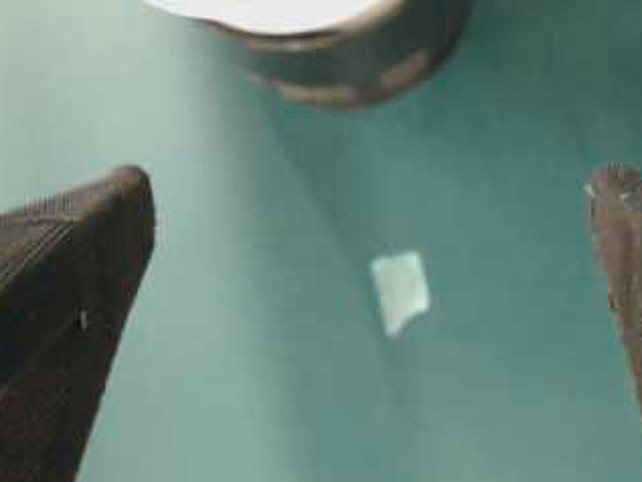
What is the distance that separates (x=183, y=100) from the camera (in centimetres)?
35.6

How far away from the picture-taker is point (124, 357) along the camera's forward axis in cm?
34.9

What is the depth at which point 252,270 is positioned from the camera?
0.346 metres

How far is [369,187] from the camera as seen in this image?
1.126 ft

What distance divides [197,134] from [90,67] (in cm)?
3.6

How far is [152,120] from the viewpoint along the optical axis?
0.357m

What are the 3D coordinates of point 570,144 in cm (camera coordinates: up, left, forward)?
(2.5, -6.4, 33.5)

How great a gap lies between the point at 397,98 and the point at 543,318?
69 mm

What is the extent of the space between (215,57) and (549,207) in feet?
0.324

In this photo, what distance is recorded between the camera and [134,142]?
35.7cm

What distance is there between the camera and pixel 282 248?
345mm

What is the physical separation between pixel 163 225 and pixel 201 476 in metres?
0.066

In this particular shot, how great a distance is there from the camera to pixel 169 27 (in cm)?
36.0

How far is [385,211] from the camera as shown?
1.120ft

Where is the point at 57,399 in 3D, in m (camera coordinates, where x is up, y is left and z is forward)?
(-0.016, 0.026, 0.134)

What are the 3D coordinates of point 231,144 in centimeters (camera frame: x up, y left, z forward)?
(2.6, 2.4, 35.2)

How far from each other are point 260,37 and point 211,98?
5.8 centimetres

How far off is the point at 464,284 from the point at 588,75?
6.3cm
